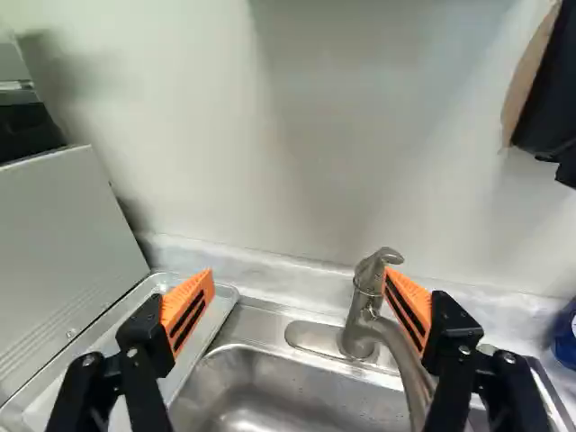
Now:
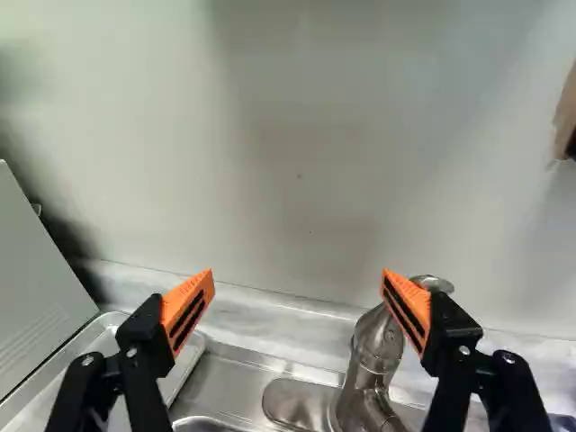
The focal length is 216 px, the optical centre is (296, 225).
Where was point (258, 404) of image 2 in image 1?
[282, 336]
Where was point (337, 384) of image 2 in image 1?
[341, 325]
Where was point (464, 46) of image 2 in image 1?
[434, 70]
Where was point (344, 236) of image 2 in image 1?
[349, 207]
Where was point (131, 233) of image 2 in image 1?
[179, 208]
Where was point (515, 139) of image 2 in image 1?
[471, 134]
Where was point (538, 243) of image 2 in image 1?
[494, 211]
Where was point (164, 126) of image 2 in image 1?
[216, 123]
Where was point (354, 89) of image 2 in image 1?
[358, 98]
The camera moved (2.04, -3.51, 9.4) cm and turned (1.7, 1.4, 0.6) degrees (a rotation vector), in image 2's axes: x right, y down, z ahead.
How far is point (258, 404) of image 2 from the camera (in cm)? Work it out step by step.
Same point in image 1: (282, 336)
Lens distortion: small
Without the rotation = (282, 336) rotated by (-1.7, -1.4, -0.6) degrees = (278, 345)
Disparity in y = 345 - 404 = -59 px
Pixels from centre = 345 - 225 = 120 px
Depth = (focal length * move down - pixels from centre * move ahead) / disparity = (216 * (-3.51) - 120 * 9.4) / (-59) = (-758.16 - 1128) / (-59) = -1886.16 / (-59) = 32.0 cm
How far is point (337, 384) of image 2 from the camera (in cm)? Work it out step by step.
Same point in image 1: (341, 325)
Lens distortion: small
Without the rotation = (341, 325) rotated by (-1.7, -1.4, -0.6) degrees = (337, 332)
Disparity in y = 332 - 384 = -52 px
Pixels from centre = 332 - 225 = 107 px
Depth = (focal length * move down - pixels from centre * move ahead) / disparity = (216 * (-3.51) - 107 * 9.4) / (-52) = (-758.16 - 1005.8) / (-52) = -1763.96 / (-52) = 33.9 cm
